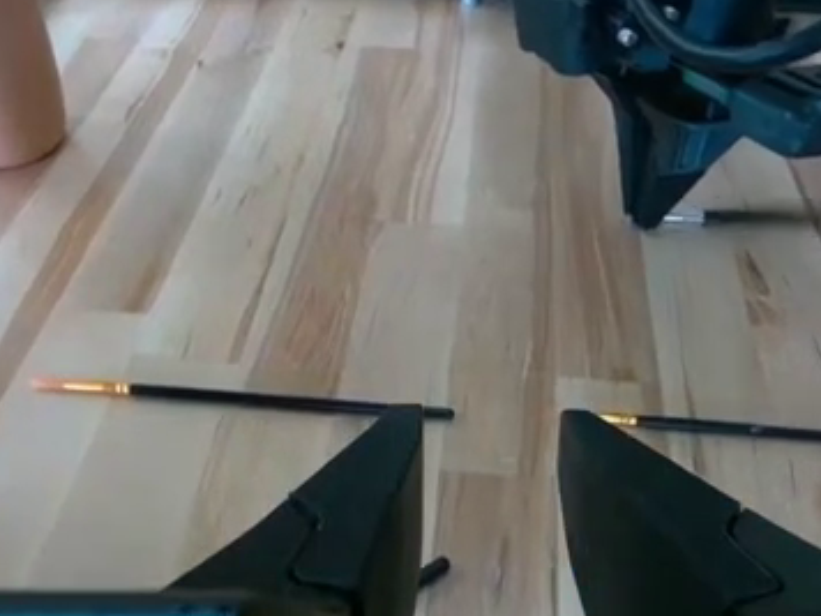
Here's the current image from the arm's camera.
If this photo were flipped vertically, which side of the thin dark-handled paintbrush near (658, 423) would the thin black paintbrush near (58, 386) appear on, right or left?
Answer: Left.
To drag the thin dark-handled paintbrush near (658, 423) toward the middle of the image, which side of it do you hold, left or right?
Answer: Left.
